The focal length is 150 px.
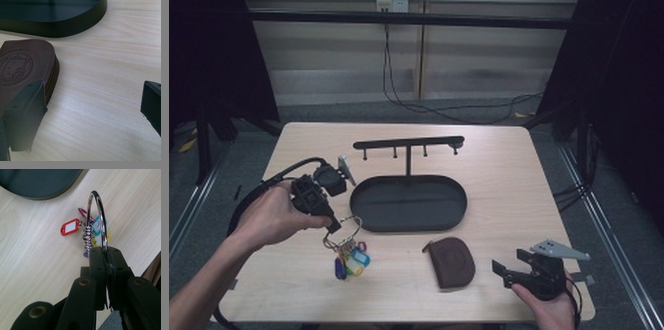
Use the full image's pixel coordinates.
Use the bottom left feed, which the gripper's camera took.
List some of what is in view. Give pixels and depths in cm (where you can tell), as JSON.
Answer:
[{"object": "key tags", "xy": [70, 227], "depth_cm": 24.3}, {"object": "small coiled spring link", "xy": [87, 237]}, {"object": "key ring", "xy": [97, 219]}]

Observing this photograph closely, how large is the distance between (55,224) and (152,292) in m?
0.215

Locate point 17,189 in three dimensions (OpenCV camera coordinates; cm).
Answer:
(-10.1, -9.8, 24.2)

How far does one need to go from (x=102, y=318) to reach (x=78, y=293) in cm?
25.7

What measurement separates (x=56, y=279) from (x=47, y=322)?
0.224m

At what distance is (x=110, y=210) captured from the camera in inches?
9.93

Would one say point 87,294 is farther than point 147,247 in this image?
No

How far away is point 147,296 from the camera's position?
5.9 centimetres

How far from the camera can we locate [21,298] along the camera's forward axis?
0.275 metres

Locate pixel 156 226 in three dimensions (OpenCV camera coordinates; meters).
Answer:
(0.140, -0.043, 0.259)

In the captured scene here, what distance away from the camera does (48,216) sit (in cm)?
25.1

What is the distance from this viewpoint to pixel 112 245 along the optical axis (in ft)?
0.865

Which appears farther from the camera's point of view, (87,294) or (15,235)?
(15,235)

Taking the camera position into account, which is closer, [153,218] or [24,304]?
[153,218]

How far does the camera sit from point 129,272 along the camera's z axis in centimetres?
7.8

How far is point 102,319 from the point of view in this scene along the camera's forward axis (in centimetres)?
28.7

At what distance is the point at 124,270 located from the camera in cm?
7.9

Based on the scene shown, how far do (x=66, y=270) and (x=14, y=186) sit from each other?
0.163 meters
